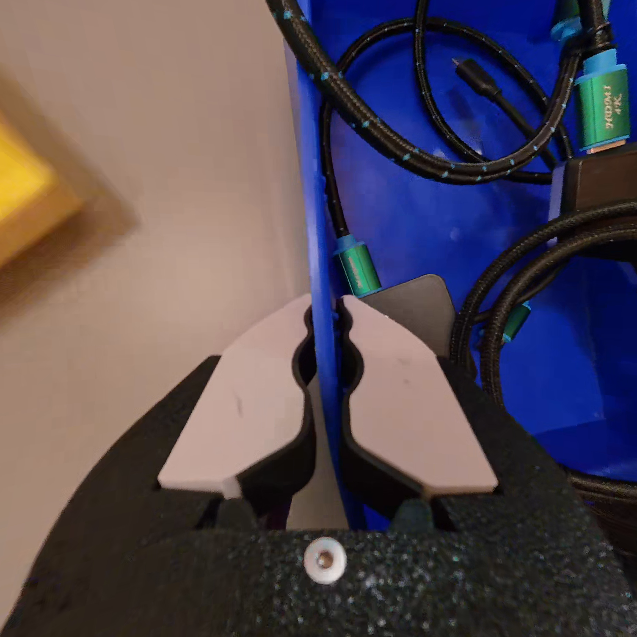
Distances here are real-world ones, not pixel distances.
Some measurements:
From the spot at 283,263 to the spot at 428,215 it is 9.2 cm.
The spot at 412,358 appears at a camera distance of 9.2 cm.
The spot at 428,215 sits 20.4 cm from the camera.
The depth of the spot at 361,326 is 10.6 cm.
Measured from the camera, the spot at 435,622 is 4.2 cm away.
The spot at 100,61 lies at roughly 21.3 cm from the camera.
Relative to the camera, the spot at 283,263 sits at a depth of 21.4 cm.
